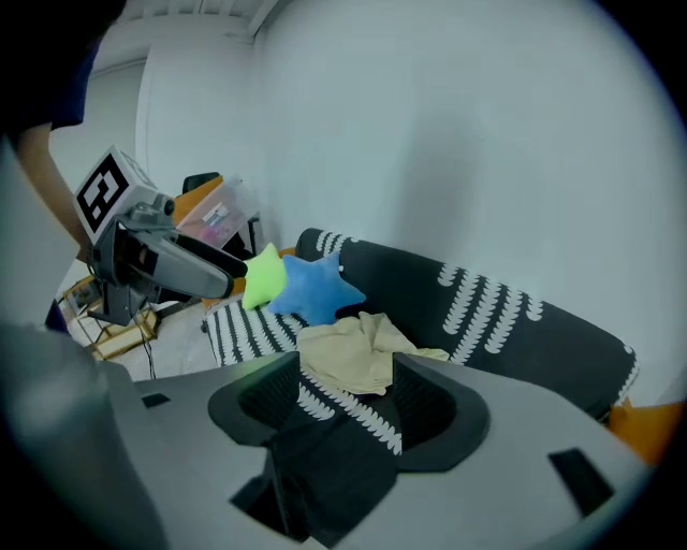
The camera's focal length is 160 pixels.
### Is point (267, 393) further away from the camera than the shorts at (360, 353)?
No.

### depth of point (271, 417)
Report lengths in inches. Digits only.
2.5

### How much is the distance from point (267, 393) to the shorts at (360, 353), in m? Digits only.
0.440

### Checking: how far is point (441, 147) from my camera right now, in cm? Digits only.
34.4

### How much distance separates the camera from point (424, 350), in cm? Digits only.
45.1

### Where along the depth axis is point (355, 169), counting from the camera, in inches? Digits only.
22.4

